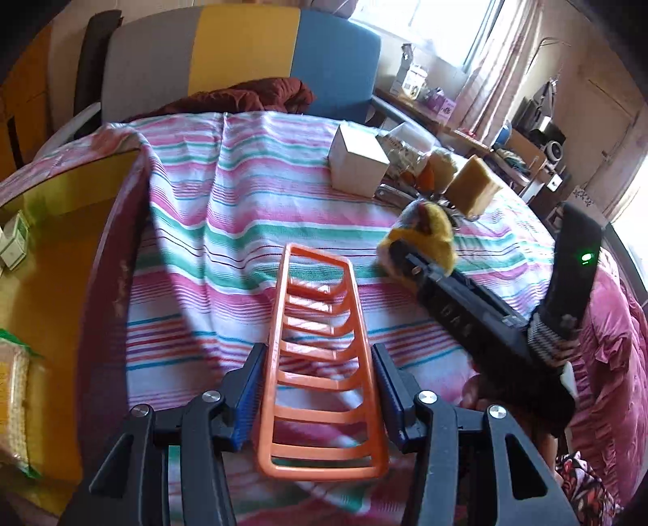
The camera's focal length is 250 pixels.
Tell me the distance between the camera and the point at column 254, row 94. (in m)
0.475
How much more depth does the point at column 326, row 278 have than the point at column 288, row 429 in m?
0.072
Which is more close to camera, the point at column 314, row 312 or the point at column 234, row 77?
point at column 314, row 312
